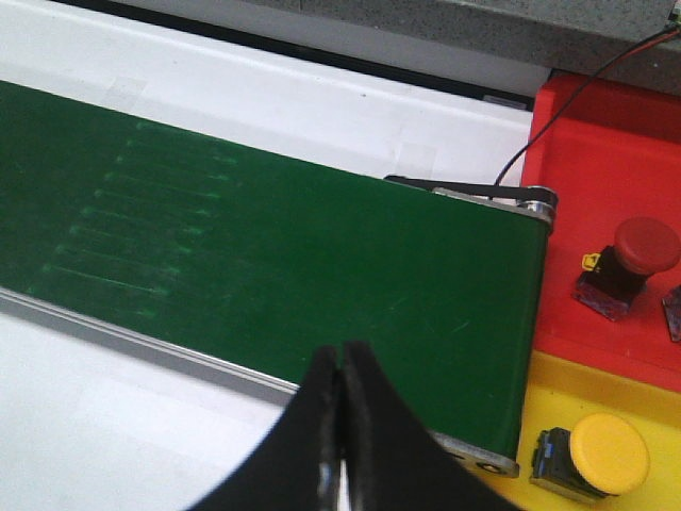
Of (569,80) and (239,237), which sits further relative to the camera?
(569,80)

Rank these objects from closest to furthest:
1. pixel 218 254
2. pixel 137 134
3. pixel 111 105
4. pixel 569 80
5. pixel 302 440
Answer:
pixel 302 440
pixel 218 254
pixel 137 134
pixel 569 80
pixel 111 105

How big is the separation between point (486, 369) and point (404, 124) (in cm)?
25.3

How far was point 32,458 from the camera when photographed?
0.33 meters

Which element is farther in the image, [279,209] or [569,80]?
[569,80]

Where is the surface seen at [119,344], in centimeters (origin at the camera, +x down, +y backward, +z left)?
(7.1, -36.9, 15.2)

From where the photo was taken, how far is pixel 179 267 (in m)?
0.32

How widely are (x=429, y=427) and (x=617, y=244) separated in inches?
6.39

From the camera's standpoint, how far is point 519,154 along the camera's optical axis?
1.350 ft

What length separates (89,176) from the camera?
1.167ft

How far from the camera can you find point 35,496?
0.32 metres

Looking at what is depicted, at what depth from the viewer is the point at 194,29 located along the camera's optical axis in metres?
0.53

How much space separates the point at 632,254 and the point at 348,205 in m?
0.17

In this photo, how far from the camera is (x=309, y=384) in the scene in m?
0.09

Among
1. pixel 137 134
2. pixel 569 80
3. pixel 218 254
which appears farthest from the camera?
pixel 569 80

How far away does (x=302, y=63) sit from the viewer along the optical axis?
0.51m

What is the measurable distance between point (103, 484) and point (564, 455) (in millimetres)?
270

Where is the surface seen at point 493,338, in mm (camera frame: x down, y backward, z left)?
(53, -296, -88)

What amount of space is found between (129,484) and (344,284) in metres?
0.18

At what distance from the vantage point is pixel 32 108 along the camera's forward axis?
1.271ft

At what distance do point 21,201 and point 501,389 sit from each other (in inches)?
12.57

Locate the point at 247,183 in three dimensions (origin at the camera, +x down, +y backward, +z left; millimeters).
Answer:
(-40, -351, 60)

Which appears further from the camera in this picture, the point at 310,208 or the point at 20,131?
the point at 20,131
